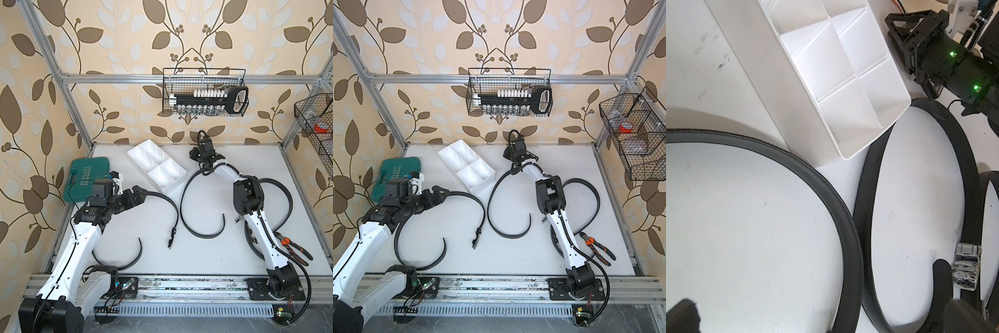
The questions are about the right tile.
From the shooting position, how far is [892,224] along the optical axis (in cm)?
39.2

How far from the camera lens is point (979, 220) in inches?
20.29

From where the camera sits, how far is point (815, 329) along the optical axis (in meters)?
0.281

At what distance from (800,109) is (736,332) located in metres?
0.210

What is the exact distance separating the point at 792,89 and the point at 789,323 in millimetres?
229

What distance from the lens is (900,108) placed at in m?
0.338

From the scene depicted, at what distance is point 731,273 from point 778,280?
0.172 ft

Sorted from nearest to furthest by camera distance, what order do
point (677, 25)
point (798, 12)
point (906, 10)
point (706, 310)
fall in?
1. point (706, 310)
2. point (677, 25)
3. point (798, 12)
4. point (906, 10)

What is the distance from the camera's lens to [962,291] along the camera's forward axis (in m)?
0.457

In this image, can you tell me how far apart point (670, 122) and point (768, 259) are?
0.158m

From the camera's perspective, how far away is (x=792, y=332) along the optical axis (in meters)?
0.264

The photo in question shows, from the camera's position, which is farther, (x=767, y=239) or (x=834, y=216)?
(x=834, y=216)

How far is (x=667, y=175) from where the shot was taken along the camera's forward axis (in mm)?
216

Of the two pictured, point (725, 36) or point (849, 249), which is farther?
point (849, 249)

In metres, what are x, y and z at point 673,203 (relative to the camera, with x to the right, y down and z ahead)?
(-0.143, 0.031, 0.215)

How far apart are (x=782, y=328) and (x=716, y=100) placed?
0.770 ft

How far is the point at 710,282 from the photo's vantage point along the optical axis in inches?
8.77

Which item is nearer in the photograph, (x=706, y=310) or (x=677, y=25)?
(x=706, y=310)

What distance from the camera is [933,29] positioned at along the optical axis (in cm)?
40.8

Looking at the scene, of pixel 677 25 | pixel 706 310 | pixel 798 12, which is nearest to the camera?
pixel 706 310

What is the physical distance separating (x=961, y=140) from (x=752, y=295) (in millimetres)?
491

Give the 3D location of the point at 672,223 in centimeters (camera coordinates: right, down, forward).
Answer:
(-14.2, 4.7, 21.2)

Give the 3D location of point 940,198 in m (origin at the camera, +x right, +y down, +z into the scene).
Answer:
(0.207, 0.058, 0.488)
